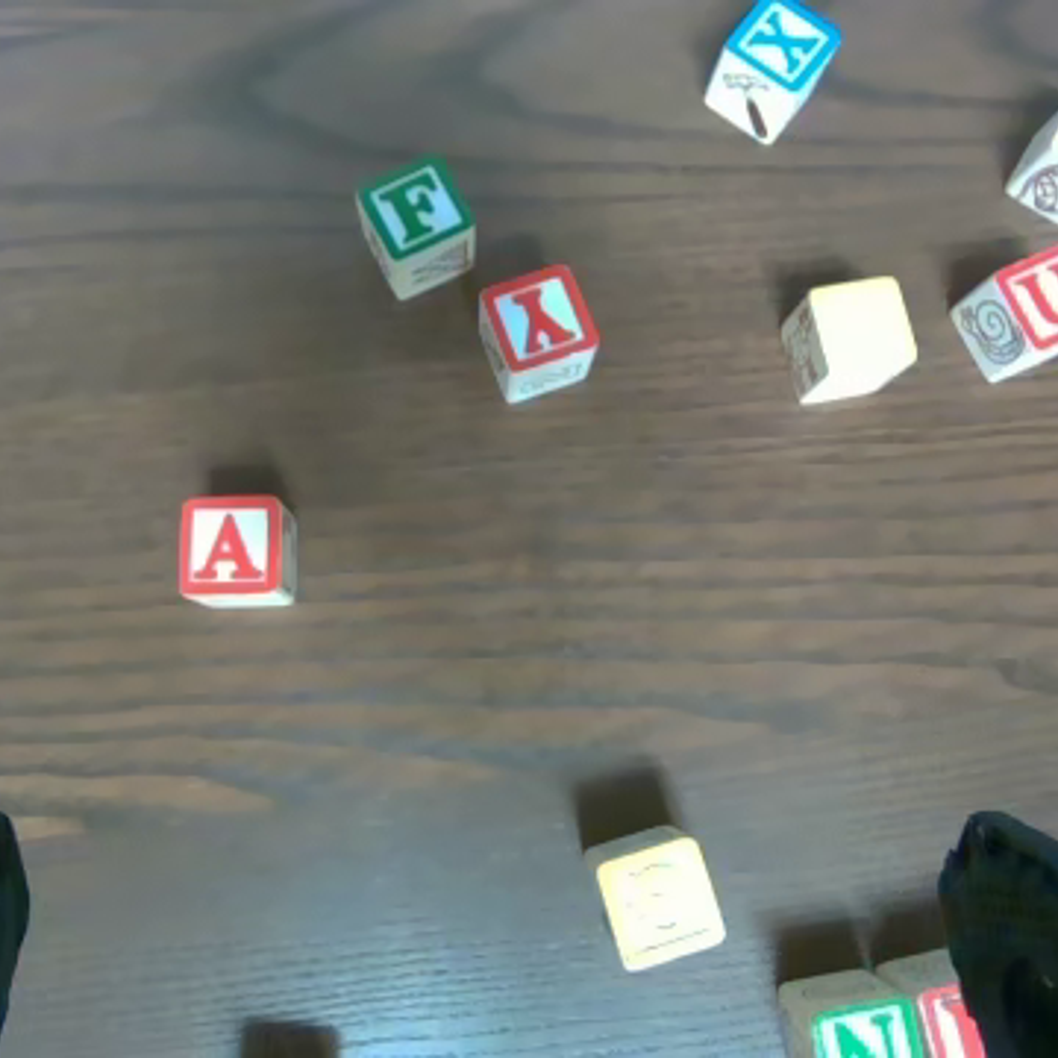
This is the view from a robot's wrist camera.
If the arm slides the green-faced cube located at x=415, y=210 to the left in the image, does that move it toward or away from the red-lettered cube located at x=239, y=562?
toward
From which side should air be blown at the red-lettered cube located at x=239, y=562 to move it toward the photo's middle, right or left?
left
